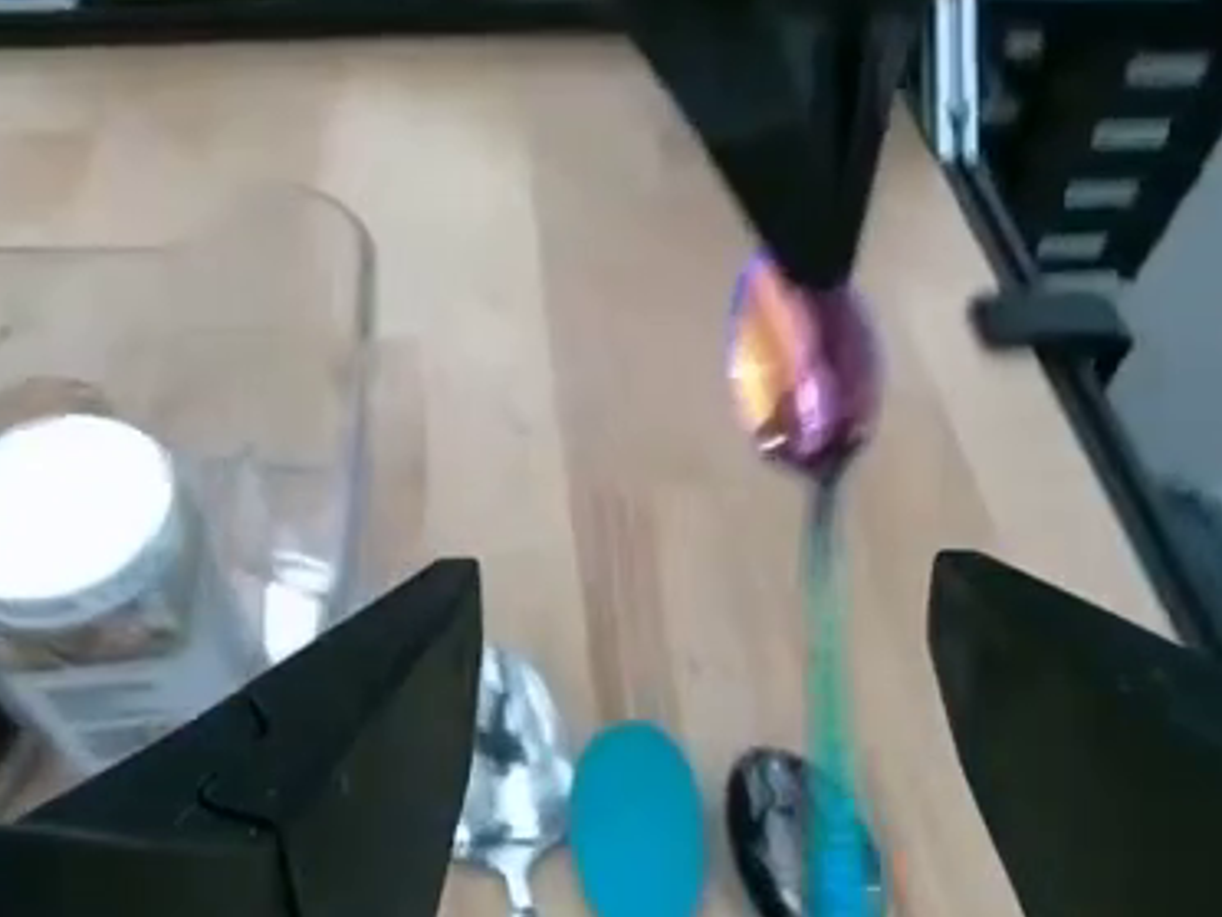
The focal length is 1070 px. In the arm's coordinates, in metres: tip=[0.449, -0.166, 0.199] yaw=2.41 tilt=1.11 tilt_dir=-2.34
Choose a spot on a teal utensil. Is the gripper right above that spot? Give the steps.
Teal utensil: pixel (638, 829)
Where the gripper would land: below the image
Gap right in the image: about 0.015 m
Gap up in the image: about 0.049 m
Image right, in the arm's axes = (cos(yaw), sin(yaw)) = (cos(2.41), sin(2.41)) = (-0.744, 0.668)
Image up, in the arm's axes = (-sin(yaw), cos(yaw)) = (-0.668, -0.744)
Move = gap right * image right + gap up * image up = 0.015 * (-0.744, 0.668) + 0.049 * (-0.668, -0.744) = (-0.044, -0.026) m
Goal = tip + move = (0.449, -0.166) + (-0.044, -0.026) = (0.405, -0.192) m
Length of the move = sqrt((-0.044)^2 + (-0.026)^2) = 0.051 m
Lined up (within 0.02 m)? 0.051 >= 0.02, so no
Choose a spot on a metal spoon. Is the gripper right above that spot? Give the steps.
Metal spoon: pixel (514, 813)
Where the gripper would land: below the image
Gap right in the image: about -0.018 m
Gap up in the image: about 0.053 m
Image right, in the arm's axes = (cos(yaw), sin(yaw)) = (cos(2.41), sin(2.41)) = (-0.744, 0.668)
Image up, in the arm's axes = (-sin(yaw), cos(yaw)) = (-0.668, -0.744)
Move = gap right * image right + gap up * image up = -0.018 * (-0.744, 0.668) + 0.053 * (-0.668, -0.744) = (-0.022, -0.051) m
Goal = tip + move = (0.449, -0.166) + (-0.022, -0.051) = (0.427, -0.217) m
Length of the move = sqrt((-0.022)^2 + (-0.051)^2) = 0.056 m
Lined up (within 0.02 m)? 0.056 >= 0.02, so no
